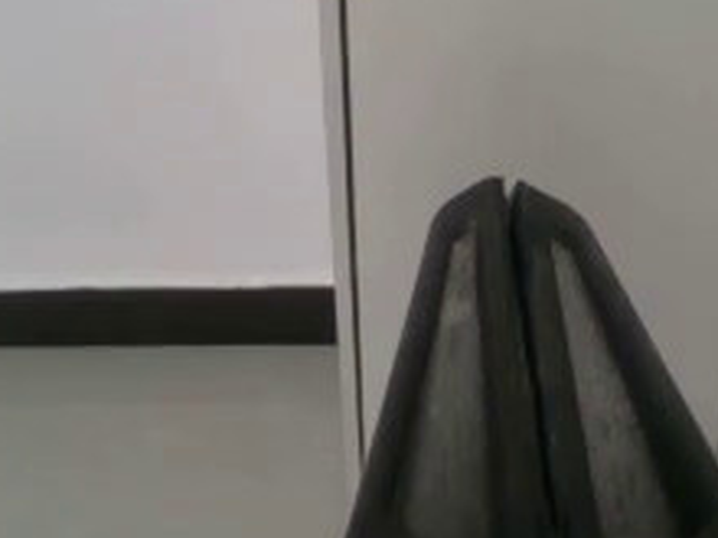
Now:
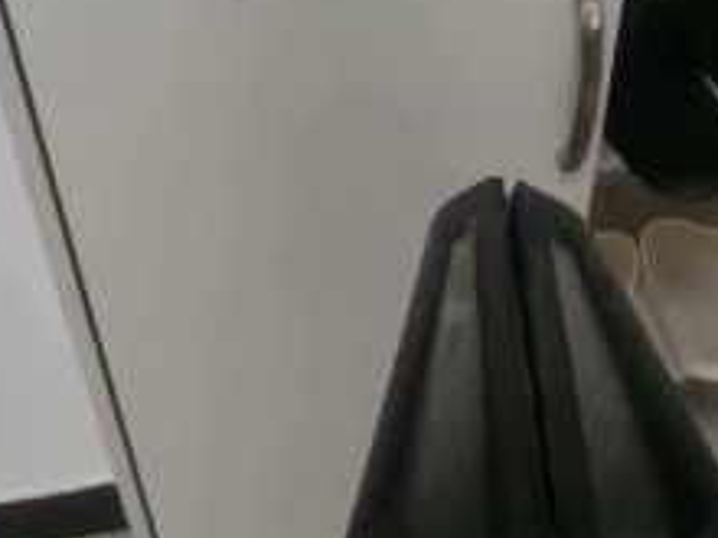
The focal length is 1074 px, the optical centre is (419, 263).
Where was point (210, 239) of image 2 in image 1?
out of view
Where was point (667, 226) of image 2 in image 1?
out of view
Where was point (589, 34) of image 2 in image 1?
out of view
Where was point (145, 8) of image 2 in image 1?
out of view
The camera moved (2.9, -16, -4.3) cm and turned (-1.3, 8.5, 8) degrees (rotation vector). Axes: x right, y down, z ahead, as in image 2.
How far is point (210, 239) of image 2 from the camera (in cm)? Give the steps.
In image 1: out of view, so can't triangulate
Depth by eye ≈ 41.9 cm
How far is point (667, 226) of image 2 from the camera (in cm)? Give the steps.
In image 1: out of view, so can't triangulate
Depth by eye ≈ 72.5 cm
